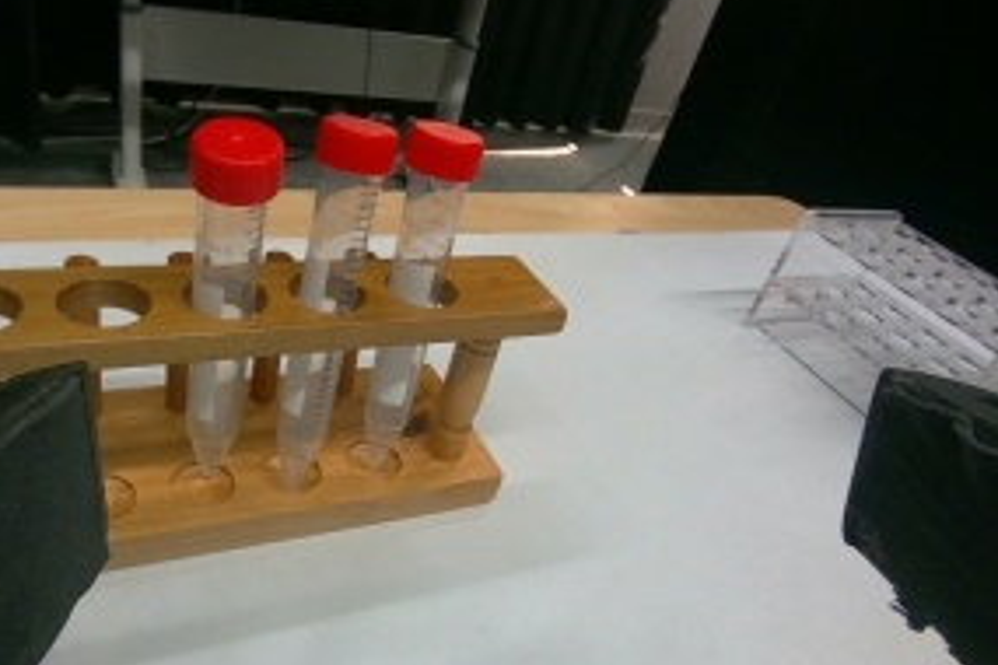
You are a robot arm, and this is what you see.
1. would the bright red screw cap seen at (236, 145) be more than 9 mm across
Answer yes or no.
yes
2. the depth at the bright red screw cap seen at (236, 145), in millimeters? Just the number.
170
